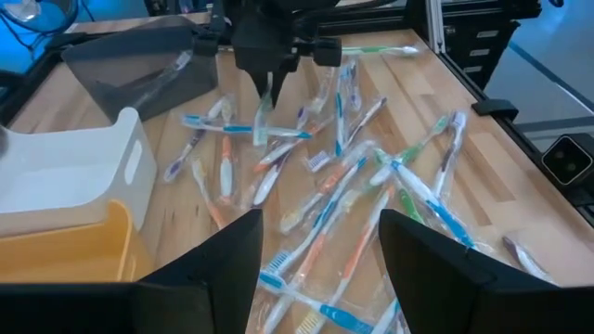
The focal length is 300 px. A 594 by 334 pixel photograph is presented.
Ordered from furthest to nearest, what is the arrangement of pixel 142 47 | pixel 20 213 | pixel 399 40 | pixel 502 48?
pixel 502 48 → pixel 399 40 → pixel 142 47 → pixel 20 213

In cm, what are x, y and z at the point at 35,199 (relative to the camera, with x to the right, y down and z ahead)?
(-30.8, 3.5, 34.8)

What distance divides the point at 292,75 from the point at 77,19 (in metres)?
3.043

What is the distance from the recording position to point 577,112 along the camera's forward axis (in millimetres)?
1703

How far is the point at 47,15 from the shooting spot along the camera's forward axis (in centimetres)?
245.3

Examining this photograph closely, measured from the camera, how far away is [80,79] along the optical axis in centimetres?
40.8

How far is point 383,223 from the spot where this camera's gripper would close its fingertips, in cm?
2.0

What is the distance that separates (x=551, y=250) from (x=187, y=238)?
36.5 centimetres

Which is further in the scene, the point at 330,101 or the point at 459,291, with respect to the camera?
the point at 330,101

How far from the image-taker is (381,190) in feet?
1.100

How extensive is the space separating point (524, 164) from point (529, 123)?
165.6cm

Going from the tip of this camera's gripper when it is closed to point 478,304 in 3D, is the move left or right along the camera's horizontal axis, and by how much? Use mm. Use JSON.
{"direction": "right", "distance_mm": 25}

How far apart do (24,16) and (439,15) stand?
3.207 m

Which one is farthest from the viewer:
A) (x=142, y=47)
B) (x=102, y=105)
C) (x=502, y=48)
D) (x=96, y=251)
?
(x=502, y=48)

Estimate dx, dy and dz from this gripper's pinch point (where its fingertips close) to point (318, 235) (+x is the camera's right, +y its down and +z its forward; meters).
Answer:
(0.010, 0.047, 0.194)

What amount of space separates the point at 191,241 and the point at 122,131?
0.450 ft

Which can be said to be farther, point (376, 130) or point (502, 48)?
point (502, 48)

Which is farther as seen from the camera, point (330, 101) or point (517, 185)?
point (330, 101)

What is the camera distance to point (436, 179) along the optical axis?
1.140 feet

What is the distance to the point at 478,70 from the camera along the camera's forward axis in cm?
71.2

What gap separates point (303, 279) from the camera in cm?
27.3

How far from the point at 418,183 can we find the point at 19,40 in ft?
11.206

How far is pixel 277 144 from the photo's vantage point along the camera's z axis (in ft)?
1.325

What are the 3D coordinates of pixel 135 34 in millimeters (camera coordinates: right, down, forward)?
(-284, -234, 516)

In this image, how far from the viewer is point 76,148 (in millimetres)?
374

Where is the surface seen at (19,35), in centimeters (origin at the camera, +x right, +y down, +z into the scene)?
(-229.7, -110.1, 244.7)

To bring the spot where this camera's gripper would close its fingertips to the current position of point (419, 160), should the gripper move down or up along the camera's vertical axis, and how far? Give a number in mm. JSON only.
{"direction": "up", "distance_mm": 30}
